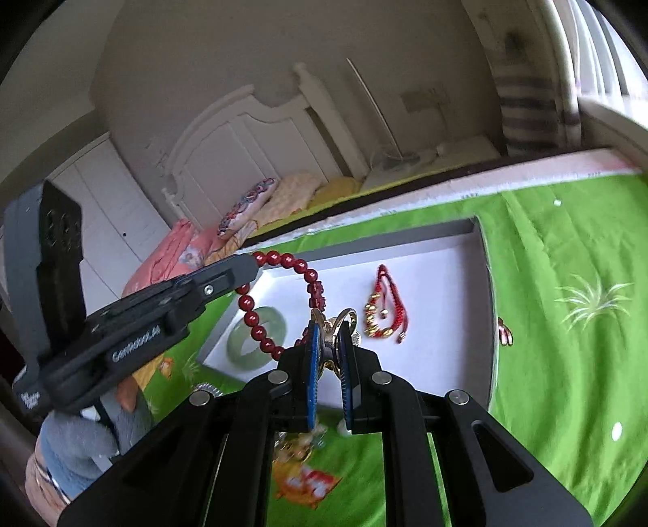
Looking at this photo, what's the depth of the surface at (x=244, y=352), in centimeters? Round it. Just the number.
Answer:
24
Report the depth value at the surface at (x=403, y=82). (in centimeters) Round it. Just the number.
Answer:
71
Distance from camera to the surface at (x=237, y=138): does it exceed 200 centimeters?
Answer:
No.
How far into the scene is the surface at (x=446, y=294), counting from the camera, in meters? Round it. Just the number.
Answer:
0.19
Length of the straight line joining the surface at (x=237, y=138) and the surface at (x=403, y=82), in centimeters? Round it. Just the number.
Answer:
84
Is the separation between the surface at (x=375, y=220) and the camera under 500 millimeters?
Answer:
Yes.
